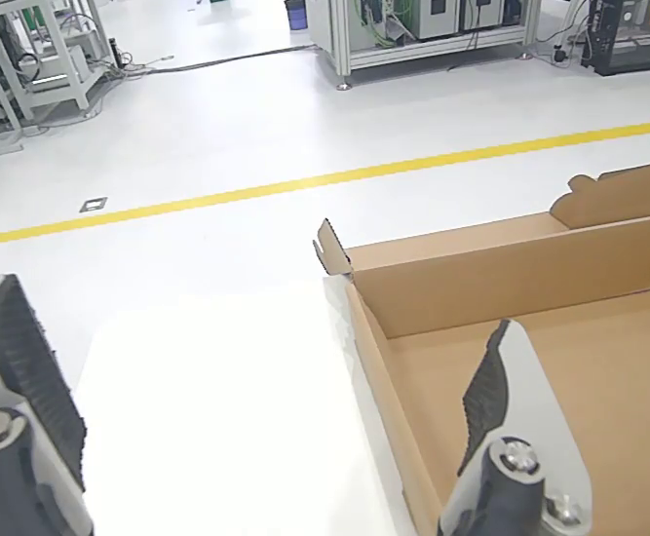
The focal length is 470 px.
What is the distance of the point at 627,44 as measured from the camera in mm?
2836

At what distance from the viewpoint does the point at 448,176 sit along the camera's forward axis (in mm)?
2048

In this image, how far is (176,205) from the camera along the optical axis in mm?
2099

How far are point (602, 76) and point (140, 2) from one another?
5.76m

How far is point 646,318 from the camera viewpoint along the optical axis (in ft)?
1.34

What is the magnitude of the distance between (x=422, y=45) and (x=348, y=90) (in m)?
0.52

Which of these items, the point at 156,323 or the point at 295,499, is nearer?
the point at 295,499

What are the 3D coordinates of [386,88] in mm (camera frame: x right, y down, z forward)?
(363, -1080, 2944)

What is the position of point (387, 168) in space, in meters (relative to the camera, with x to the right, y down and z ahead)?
(0.272, -0.441, 2.163)

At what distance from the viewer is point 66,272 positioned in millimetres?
1773

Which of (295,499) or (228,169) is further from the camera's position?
(228,169)

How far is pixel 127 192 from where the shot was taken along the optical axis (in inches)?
89.00

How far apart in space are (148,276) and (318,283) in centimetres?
138.7

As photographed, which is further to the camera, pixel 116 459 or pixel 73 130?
pixel 73 130

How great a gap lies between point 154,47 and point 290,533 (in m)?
5.30

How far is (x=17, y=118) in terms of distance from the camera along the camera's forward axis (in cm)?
321.2

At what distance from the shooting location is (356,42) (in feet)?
10.00
